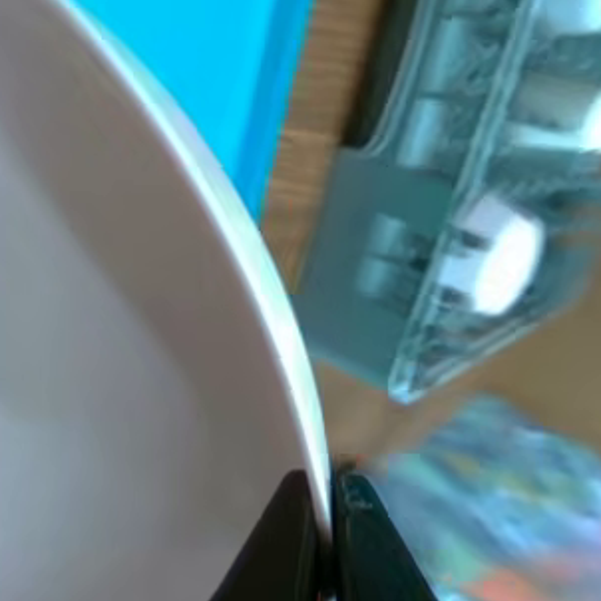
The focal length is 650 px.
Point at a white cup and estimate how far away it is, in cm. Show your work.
Location: (574, 118)
Endpoints: (565, 149), (577, 83)
Span in the image = √((577 - 565)² + (149 - 83)²) = 67 px
Actual span ≈ 6.0 cm
Distance = focal length × actual span / span in the image = 650 × 6.0 / 67 = 58.2 cm
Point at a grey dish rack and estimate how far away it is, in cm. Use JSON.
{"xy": [389, 327], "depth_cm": 47.1}
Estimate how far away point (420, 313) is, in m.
0.458
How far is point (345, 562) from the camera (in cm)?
6.7
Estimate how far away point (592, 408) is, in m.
1.011
